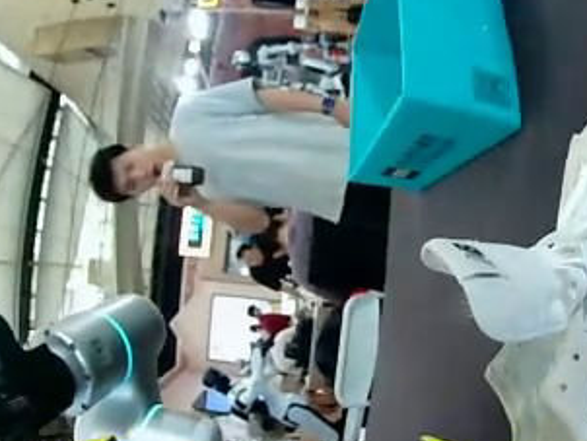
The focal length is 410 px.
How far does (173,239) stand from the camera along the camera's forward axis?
7.240 metres

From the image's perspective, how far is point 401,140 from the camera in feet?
1.649

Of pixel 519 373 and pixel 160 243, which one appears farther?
pixel 160 243

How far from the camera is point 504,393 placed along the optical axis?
20.8cm

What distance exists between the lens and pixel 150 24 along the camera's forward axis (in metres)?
5.786

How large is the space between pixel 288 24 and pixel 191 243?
13.675 ft

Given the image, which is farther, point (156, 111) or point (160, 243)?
point (160, 243)

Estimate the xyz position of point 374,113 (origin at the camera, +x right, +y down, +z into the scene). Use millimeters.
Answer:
(157, -212, 775)

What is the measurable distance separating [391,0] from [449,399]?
63.1cm

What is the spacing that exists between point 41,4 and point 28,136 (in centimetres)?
221.6

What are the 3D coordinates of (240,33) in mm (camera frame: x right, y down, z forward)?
(-778, -2962, 5927)

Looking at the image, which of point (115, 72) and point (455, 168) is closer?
point (455, 168)

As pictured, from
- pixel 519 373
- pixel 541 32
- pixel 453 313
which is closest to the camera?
pixel 519 373

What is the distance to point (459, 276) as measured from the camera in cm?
17.1

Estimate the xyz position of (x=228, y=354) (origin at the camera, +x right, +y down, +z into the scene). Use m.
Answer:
(-1.107, 2.268, 6.627)

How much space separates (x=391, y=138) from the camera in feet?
1.657

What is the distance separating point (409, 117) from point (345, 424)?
10.404 feet

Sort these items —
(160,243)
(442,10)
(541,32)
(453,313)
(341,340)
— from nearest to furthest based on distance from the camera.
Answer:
(541,32)
(442,10)
(453,313)
(341,340)
(160,243)

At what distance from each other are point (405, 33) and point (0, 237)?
648.1cm

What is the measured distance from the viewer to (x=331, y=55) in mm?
4499

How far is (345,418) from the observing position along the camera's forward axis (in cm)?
315.2

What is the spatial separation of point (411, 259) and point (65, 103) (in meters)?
6.949

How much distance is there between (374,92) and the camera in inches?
30.77
